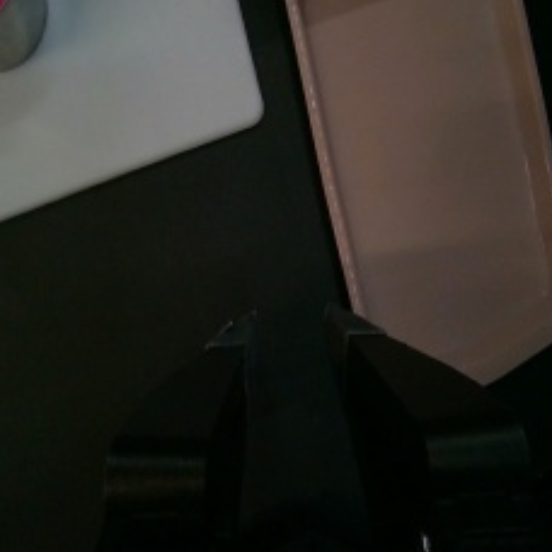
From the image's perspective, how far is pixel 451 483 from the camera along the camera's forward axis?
70 millimetres

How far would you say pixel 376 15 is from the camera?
0.224 m

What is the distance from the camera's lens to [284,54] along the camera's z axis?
8.50 inches

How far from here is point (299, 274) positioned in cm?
21.7

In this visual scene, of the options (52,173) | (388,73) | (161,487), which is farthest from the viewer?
(388,73)

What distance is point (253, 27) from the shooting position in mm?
213

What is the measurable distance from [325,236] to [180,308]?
0.286 ft

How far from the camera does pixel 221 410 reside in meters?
0.083

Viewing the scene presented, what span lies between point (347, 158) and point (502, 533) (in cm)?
17.4

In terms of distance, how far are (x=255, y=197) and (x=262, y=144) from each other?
0.075 ft

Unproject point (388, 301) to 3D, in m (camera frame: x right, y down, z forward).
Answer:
(0.066, 0.011, 0.223)

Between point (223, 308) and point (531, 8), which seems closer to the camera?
point (223, 308)

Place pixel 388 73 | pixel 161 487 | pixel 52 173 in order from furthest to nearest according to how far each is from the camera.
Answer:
pixel 388 73 → pixel 52 173 → pixel 161 487

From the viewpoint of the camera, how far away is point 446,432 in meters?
0.072

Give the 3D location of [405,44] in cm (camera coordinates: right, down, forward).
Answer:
(7.7, -10.3, 22.6)

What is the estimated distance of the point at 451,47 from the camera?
0.231 metres

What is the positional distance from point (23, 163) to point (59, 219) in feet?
0.087

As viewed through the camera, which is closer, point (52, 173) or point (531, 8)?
point (52, 173)

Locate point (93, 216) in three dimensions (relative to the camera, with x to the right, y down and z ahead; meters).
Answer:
(-0.097, -0.023, 0.198)

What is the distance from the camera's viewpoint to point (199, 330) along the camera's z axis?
0.680 ft

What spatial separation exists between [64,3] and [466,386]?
8.93 inches

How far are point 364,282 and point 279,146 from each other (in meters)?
0.076
